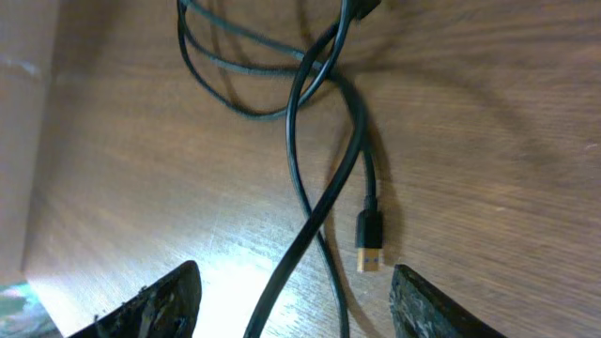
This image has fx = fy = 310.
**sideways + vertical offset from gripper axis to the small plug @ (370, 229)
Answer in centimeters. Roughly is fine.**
Go 4 cm to the right and 3 cm down.

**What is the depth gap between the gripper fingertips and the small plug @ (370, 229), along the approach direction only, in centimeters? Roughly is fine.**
Close to 7 cm.

